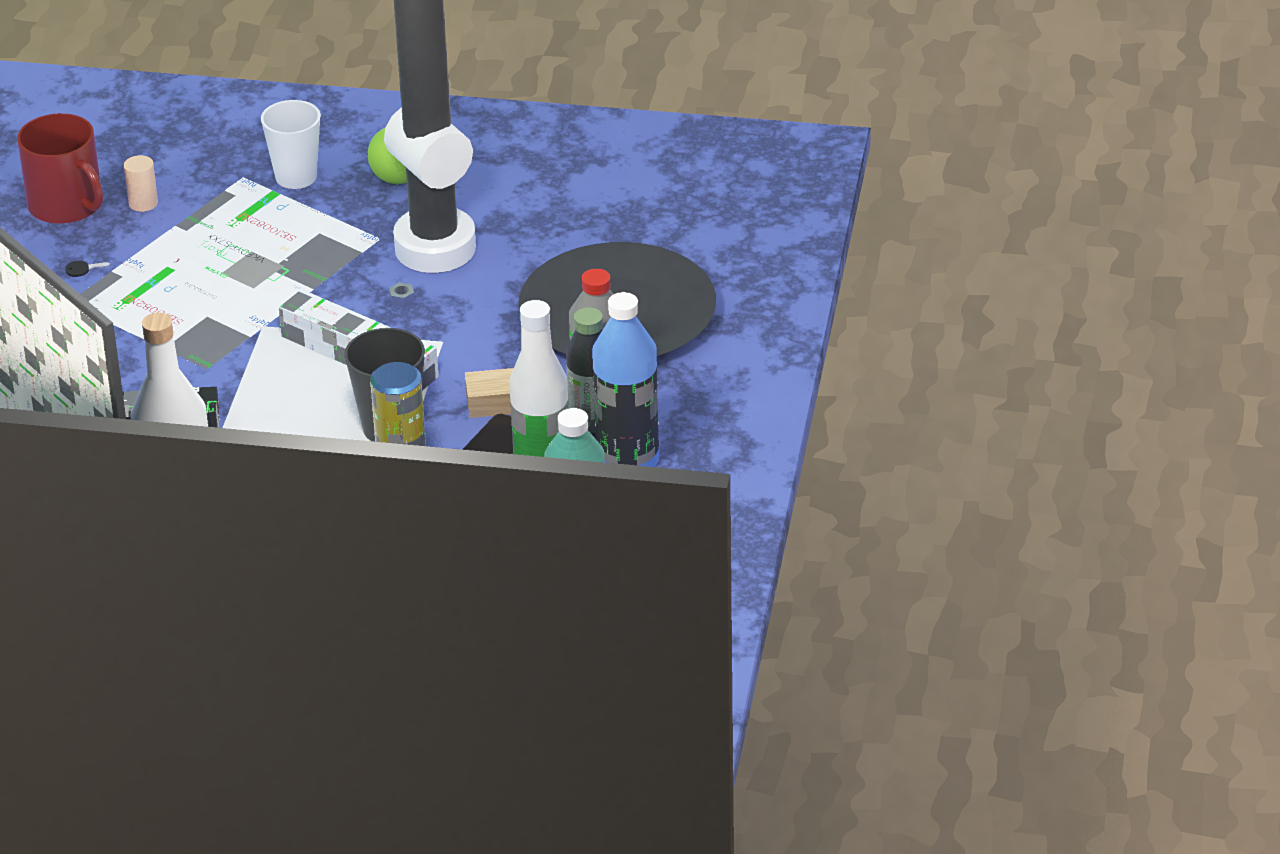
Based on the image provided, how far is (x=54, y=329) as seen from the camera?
145.90 inches

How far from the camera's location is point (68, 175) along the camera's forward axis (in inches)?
176.83

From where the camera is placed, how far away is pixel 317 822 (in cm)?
382.5

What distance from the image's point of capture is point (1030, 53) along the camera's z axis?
6.036 meters

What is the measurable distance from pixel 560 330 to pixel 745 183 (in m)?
0.354

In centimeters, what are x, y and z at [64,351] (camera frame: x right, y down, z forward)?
(-54.4, -7.1, 370.9)

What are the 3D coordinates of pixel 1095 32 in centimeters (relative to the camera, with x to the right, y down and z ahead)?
(70.6, -61.1, 607.7)

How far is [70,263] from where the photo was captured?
446.4 centimetres

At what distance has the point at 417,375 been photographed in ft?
13.382

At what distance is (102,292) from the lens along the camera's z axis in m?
4.425

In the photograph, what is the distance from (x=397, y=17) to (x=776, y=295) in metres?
0.529

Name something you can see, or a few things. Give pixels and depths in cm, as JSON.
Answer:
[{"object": "block", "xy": [488, 392], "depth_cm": 422.3}, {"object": "nut", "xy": [401, 294], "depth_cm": 440.8}]

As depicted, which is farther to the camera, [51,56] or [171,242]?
[51,56]

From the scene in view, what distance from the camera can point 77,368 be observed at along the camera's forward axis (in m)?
3.701

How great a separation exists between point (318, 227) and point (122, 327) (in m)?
0.276

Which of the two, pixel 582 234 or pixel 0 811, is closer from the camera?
pixel 0 811

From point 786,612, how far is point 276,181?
930 millimetres

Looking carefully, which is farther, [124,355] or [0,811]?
[124,355]
